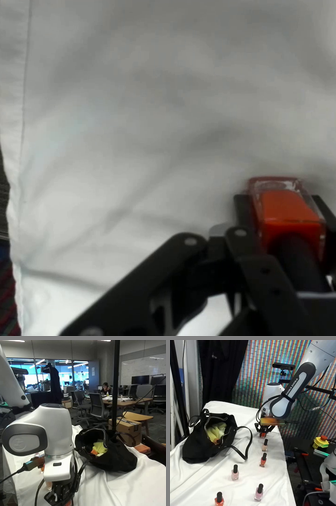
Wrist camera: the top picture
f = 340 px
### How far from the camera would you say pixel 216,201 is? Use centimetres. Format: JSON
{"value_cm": 17.2}

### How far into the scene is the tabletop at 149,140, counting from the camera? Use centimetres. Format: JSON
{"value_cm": 16.5}

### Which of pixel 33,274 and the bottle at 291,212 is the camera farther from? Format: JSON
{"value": "pixel 33,274"}

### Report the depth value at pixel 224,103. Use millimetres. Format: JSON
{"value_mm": 153}

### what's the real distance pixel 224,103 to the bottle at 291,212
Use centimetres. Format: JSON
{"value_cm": 5.7}

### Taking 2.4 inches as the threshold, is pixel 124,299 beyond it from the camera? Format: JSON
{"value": true}

